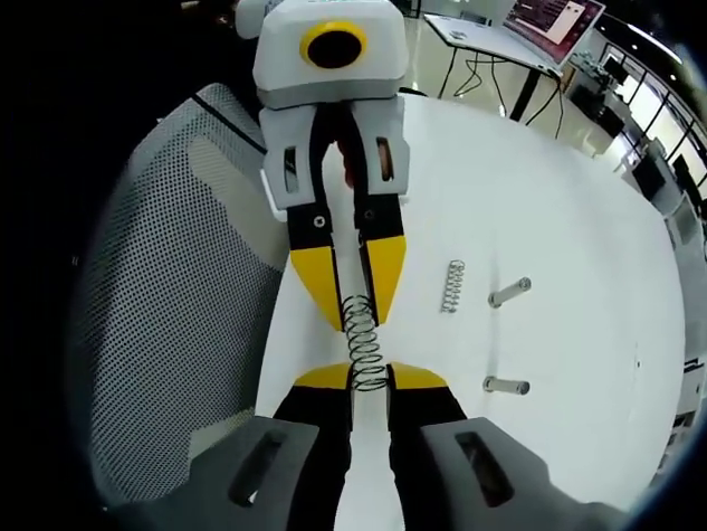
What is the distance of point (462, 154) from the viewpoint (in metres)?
0.294

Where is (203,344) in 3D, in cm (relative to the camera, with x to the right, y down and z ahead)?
(-13.6, 7.2, 17.5)

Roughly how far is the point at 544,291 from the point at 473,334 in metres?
0.115

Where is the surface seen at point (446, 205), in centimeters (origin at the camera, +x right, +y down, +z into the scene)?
(10.9, -7.1, 25.9)

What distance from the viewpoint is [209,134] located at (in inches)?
6.13

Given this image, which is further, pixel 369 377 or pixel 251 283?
pixel 251 283

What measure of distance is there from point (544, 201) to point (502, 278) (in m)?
0.172

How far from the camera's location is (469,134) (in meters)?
0.315

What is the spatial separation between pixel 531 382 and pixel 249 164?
1.209 ft

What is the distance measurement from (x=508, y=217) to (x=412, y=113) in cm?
23.7

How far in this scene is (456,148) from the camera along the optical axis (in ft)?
0.982

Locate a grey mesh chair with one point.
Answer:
(163,278)

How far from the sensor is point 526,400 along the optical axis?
167mm

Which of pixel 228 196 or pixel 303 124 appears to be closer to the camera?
pixel 303 124

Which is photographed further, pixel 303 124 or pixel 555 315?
pixel 555 315

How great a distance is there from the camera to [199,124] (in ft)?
0.468

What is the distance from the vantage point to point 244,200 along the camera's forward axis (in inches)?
8.22

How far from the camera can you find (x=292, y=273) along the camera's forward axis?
0.233 metres
